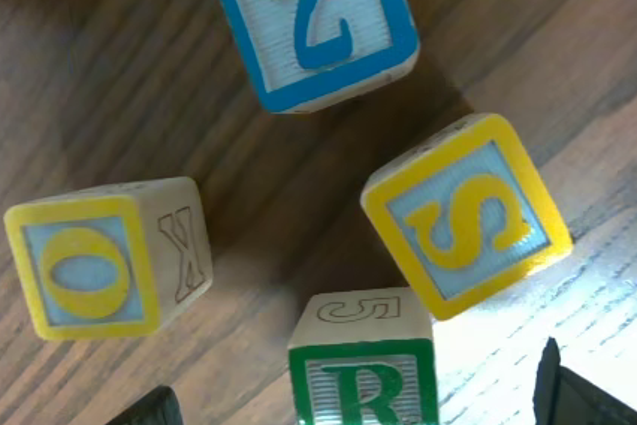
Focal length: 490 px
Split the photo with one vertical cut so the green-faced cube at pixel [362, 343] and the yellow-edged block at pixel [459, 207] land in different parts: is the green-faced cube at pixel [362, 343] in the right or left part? left
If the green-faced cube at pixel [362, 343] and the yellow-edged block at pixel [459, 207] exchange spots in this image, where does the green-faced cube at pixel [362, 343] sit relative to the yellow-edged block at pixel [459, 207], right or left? right
